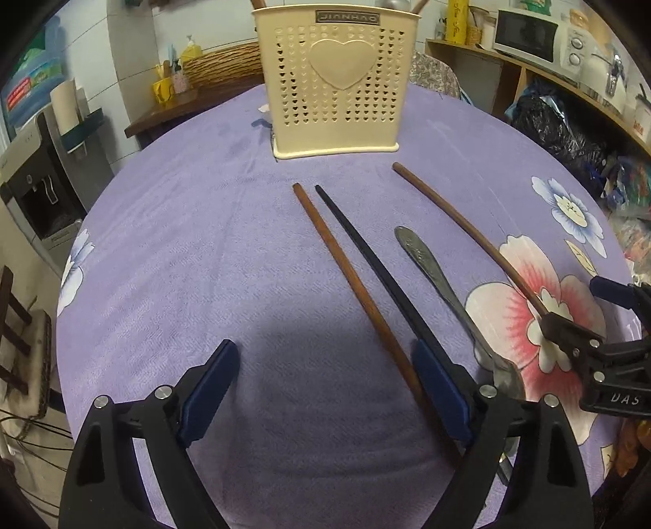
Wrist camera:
> Which is nearer to the camera, would you say: pixel 418,322 or the black chopstick seen at 374,260?
pixel 418,322
> The counter seen at 183,252 — depth? No need to be exact.
156 mm
> Kindly provide the distance between the counter seen at 183,252 and the cream holder seen at 335,81. No need to be exact.
186 mm
> Give the 3D distance separating the brown chopstick seen at 349,280 and pixel 481,102. No need to be exact.
1291 mm
> Of the cream holder seen at 335,81 and the spoon seen at 440,277, which sits deeper in the scene?
the cream holder
> Looking at this photo, would you say the brown chopstick seen at 349,280 is nearer to the camera than pixel 294,149?
yes
> I want to know how far pixel 468,418 is from the camera. No need to be exact.
60 mm
> i need the depth for pixel 286,213
No need to be exact.
177 mm
